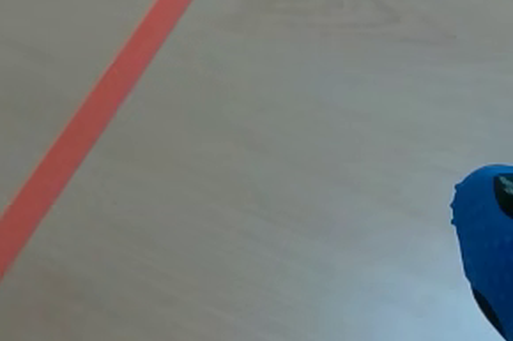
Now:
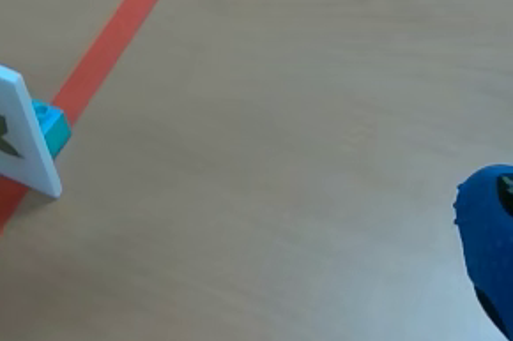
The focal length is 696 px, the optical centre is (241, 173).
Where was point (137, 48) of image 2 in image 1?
[158, 67]
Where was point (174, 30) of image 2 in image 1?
[196, 49]
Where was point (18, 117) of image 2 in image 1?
moved
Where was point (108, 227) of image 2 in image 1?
[129, 252]
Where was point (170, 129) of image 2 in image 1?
[193, 152]
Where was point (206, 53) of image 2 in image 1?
[229, 73]
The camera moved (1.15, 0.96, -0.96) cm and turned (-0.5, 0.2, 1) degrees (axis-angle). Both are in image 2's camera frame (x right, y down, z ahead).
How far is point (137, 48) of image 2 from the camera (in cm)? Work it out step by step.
In image 1: (158, 67)
Lens distortion: small
With the camera's turn undone = (158, 67) rotated by (0.5, -0.2, -1) degrees = (154, 62)
Parallax in x = 154 - 137 = 17 px
Pixels from centre = 154 - 241 = -87 px
Depth = (focal length * move right - pixels from centre * move ahead) / parallax = (696 * 1.15 - (-87) * (-0.96)) / 17 = (800.4 - 83.52) / 17 = 716.88 / 17 = 42.2 cm
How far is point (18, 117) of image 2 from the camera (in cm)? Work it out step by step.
In image 1: it moved, so can't triangulate
Depth by eye ≈ 30.7 cm
